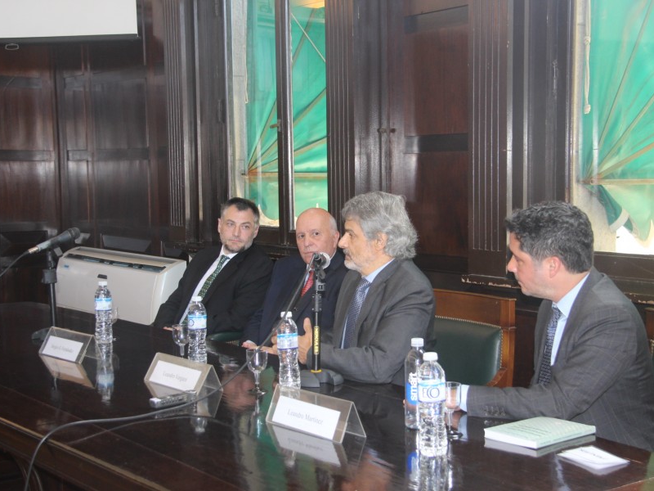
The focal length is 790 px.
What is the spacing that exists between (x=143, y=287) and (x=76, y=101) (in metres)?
1.90

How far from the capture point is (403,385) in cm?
228

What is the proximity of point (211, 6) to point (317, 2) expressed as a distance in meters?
0.98

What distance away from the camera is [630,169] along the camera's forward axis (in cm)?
287

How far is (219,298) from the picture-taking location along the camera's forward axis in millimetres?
3903

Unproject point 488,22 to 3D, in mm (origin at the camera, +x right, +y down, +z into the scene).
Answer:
(654, -903, 3182)

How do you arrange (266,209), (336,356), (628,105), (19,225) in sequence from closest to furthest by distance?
(336,356)
(628,105)
(266,209)
(19,225)

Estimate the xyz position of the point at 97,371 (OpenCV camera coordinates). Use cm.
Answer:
(-73, 40, 249)

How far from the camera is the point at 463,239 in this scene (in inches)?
139

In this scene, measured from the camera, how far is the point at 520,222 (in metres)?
2.10

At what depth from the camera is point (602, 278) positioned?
2082 mm

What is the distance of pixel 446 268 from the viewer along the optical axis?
3603mm

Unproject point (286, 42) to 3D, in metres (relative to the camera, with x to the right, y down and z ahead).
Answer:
(-0.22, -1.11, 4.33)

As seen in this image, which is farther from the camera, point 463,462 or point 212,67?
point 212,67

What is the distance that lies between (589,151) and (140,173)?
11.1 ft

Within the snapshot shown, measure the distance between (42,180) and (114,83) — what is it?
1035 mm

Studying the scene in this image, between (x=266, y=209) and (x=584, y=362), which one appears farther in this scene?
(x=266, y=209)

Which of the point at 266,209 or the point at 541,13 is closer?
the point at 541,13

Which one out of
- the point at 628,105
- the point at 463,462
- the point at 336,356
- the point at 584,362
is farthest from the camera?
the point at 628,105

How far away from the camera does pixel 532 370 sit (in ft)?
10.9

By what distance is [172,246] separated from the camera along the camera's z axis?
5252mm

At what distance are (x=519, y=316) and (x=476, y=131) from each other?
2.62 feet

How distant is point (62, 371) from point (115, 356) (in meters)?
0.24
